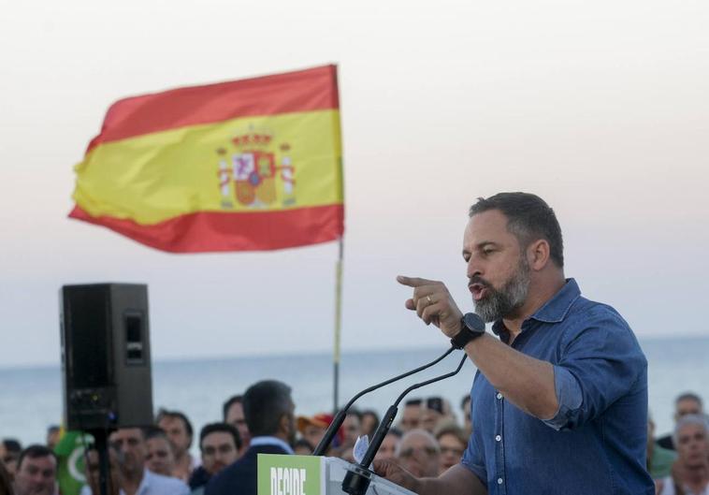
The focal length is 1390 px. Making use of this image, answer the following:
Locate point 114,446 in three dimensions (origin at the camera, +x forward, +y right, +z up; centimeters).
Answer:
(1030, -178, -148)

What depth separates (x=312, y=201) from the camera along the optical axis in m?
13.5

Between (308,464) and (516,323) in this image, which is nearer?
(308,464)

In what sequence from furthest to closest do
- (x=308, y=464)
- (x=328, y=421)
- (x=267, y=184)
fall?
1. (x=267, y=184)
2. (x=328, y=421)
3. (x=308, y=464)

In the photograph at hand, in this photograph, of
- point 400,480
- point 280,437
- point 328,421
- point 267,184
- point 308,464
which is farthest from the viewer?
point 267,184

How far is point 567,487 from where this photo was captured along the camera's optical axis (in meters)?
4.34

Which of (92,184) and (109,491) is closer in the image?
(109,491)

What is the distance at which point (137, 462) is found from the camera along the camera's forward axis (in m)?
9.98

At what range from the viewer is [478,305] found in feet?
14.7

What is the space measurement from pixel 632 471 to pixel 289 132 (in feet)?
32.0

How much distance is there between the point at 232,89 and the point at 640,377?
10.2 m

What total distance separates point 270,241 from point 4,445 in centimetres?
368

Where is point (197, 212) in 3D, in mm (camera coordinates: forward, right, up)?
(13750, -1553, 343)

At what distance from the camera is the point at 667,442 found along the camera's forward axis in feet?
38.5

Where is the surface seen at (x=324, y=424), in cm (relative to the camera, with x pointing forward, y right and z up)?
(1160, -25, -148)

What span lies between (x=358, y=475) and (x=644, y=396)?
1.16m

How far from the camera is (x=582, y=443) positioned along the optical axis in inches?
171

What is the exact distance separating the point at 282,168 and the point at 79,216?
204cm

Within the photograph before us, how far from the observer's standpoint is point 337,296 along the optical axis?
12.3 meters

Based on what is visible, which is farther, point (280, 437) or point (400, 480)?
point (280, 437)

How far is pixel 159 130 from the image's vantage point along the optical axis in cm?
1414

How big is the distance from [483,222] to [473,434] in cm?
83

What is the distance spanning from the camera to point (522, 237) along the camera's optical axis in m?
4.54
